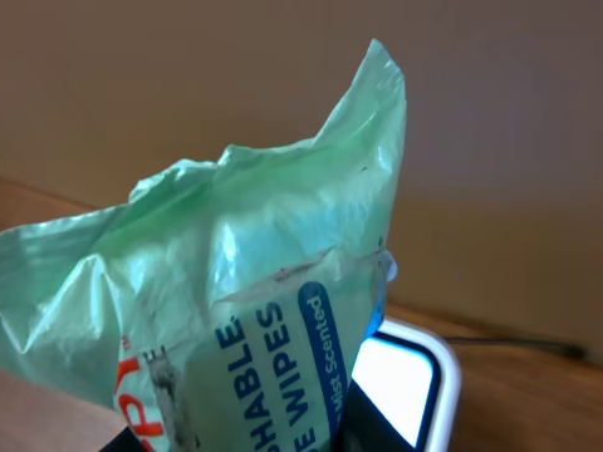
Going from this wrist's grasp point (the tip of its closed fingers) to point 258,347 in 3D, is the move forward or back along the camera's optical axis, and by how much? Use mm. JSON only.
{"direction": "back", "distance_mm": 32}

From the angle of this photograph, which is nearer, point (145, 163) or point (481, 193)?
point (481, 193)

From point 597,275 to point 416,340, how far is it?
10.9 cm

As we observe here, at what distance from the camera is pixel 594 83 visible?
17.3cm

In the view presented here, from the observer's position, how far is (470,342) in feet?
1.045

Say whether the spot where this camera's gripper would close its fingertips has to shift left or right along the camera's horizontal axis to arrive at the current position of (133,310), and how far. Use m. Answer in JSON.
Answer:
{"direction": "left", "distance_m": 0.018}

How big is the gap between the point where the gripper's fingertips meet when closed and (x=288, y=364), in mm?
34

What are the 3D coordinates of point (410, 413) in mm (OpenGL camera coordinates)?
(56, -97, -217)

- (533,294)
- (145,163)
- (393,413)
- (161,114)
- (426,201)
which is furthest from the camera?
(145,163)

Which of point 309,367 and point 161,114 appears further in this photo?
point 161,114

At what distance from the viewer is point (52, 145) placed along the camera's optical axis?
0.408m

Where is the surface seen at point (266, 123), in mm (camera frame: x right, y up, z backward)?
(-23, 66, -261)

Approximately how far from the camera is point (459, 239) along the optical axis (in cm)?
26.8

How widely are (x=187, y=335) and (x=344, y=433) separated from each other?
2.9 cm

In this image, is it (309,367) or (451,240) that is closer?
(309,367)

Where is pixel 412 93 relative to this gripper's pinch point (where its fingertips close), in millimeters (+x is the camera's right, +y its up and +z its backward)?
(64, 100, -113)

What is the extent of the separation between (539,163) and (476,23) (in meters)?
0.077

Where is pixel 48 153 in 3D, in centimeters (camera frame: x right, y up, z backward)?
(-28.2, 8.1, -42.7)

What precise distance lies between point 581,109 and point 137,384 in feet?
0.663

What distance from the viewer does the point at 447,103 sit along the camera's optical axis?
0.669ft

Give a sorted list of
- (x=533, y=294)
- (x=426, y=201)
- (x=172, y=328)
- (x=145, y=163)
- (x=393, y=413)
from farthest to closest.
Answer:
(x=145, y=163) > (x=533, y=294) > (x=426, y=201) > (x=393, y=413) > (x=172, y=328)

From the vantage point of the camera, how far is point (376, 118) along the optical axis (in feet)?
0.305

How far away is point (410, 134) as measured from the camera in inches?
8.89

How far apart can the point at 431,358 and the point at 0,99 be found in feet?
1.491

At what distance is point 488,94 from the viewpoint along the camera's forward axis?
193 millimetres

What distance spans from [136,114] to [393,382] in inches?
10.39

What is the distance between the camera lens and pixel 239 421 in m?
0.061
